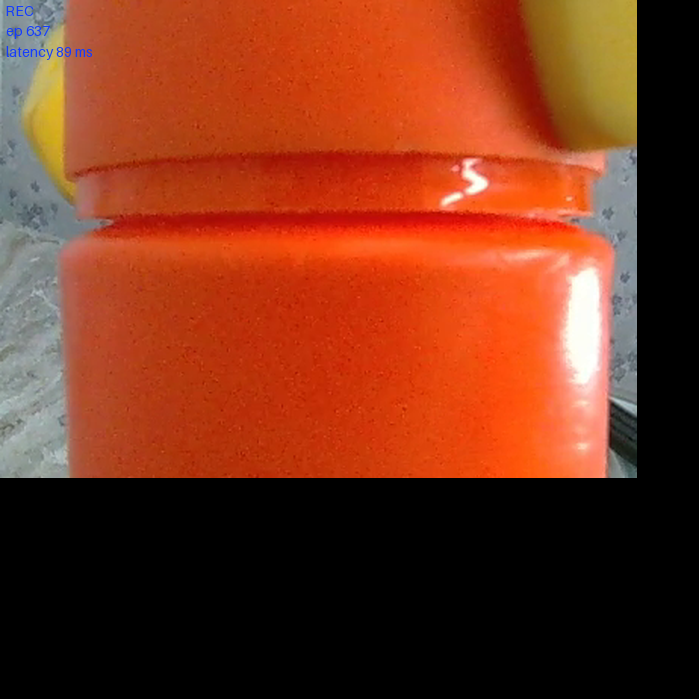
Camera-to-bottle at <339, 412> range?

Roughly 4.5 centimetres.

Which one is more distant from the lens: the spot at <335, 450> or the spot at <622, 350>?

The spot at <622, 350>.

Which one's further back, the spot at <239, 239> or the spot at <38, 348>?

The spot at <38, 348>.

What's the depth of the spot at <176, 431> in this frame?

Roughly 4.8 centimetres.

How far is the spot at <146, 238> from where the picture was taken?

Roughly 4.9 centimetres.

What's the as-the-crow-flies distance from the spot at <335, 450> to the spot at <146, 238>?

Roughly 2.3 centimetres.

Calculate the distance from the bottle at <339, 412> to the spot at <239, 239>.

Roughly 1.5 centimetres.

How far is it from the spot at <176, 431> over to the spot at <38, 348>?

Roughly 53.6 centimetres.

